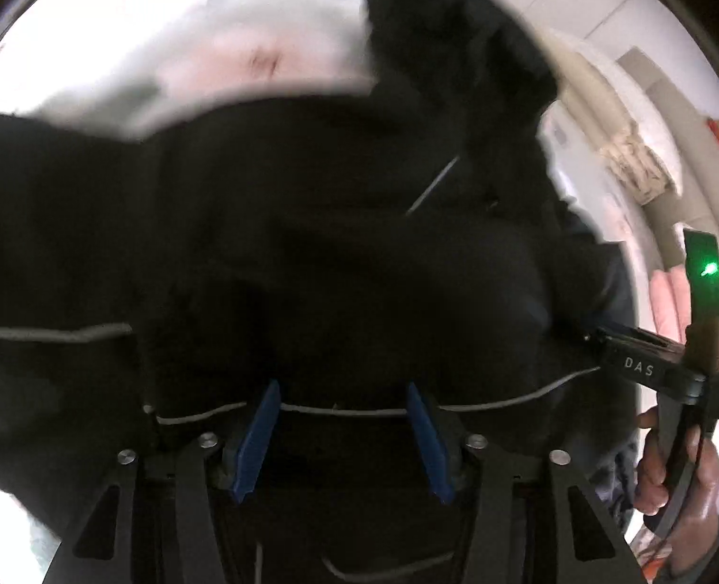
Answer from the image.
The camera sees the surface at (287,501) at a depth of 10.6 cm.
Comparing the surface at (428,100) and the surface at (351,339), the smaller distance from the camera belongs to the surface at (351,339).
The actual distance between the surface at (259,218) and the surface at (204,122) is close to 8.4 cm.
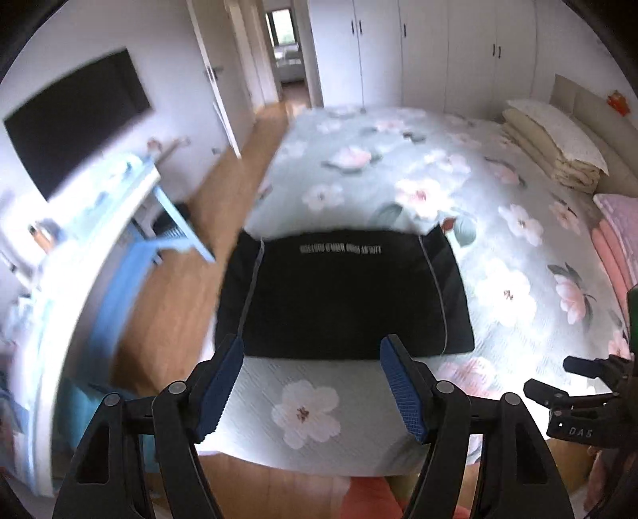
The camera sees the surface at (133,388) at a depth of 104.8 cm.
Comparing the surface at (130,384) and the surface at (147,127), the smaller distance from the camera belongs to the surface at (130,384).
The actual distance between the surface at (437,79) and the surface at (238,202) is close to 211.4 cm.
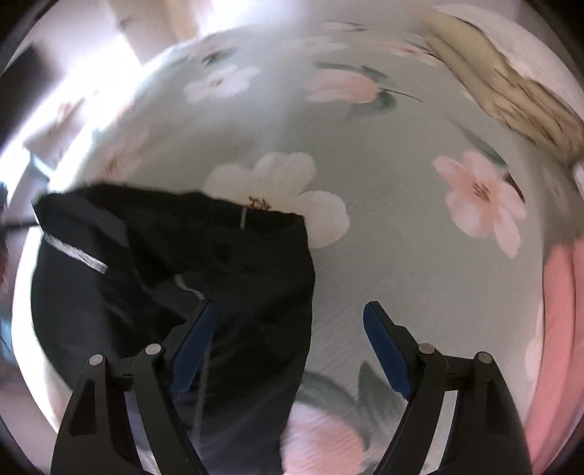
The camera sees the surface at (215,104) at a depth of 41.5 cm.
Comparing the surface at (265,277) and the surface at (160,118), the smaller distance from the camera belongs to the surface at (265,277).
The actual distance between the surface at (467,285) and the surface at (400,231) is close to 13.2 cm.
